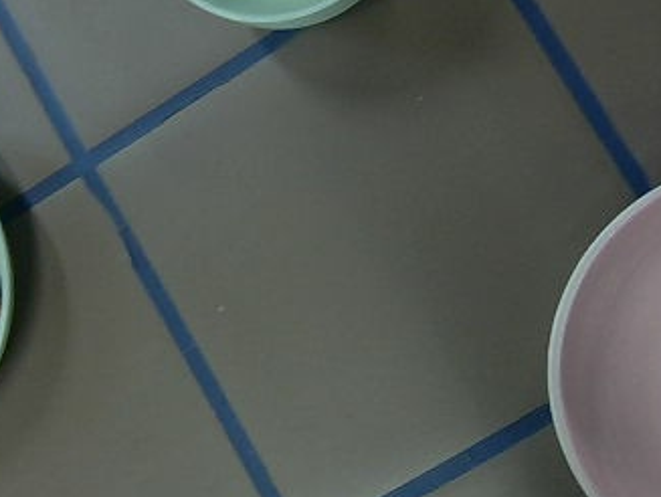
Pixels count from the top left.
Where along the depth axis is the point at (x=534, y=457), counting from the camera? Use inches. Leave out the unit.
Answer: 17.8
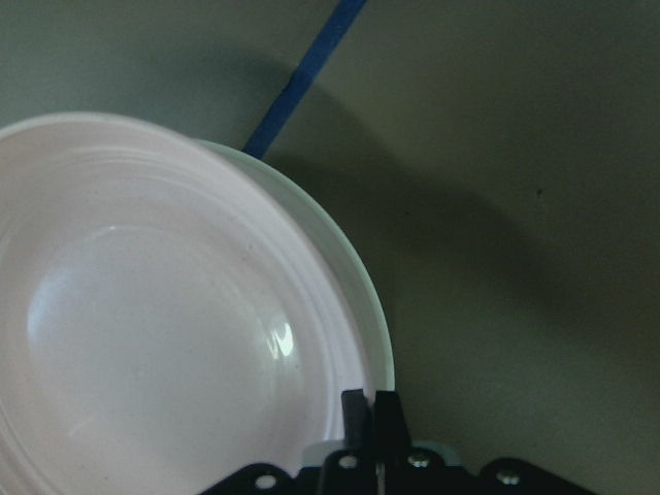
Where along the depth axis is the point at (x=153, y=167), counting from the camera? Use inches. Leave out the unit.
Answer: 6.3
